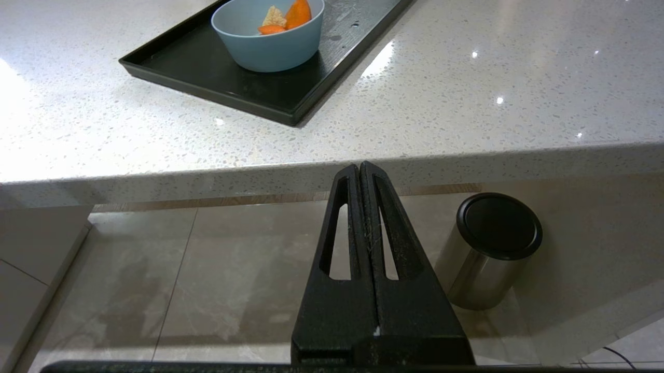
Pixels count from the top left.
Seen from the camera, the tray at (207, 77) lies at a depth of 14.1 inches.
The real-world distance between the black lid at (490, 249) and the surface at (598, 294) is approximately 8.5 inches.
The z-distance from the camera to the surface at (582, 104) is 11.6 inches.
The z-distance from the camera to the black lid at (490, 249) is 31.4 inches.
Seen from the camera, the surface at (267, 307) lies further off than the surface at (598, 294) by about 15.9 inches.
